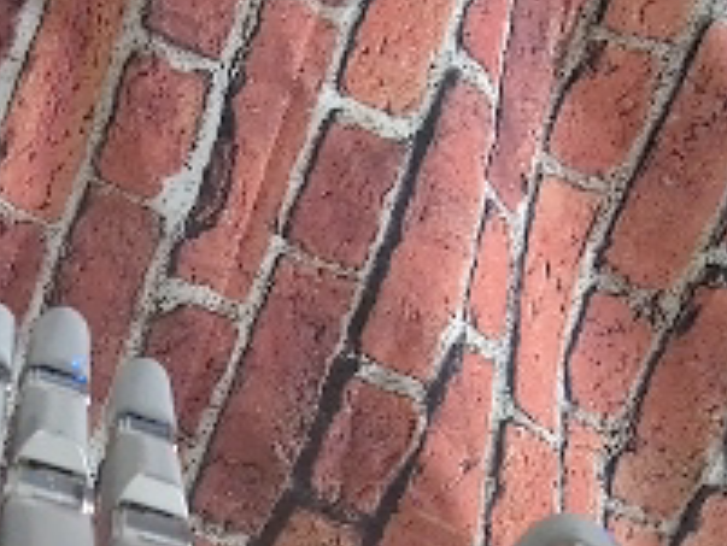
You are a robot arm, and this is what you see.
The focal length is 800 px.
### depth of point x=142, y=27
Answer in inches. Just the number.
21.7

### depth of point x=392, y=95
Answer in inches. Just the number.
23.3

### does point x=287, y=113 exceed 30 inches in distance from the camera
No

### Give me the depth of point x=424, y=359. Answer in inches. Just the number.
22.8

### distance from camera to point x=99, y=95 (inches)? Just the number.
21.3

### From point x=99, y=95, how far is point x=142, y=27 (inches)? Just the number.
2.0

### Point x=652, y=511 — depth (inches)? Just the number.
28.0

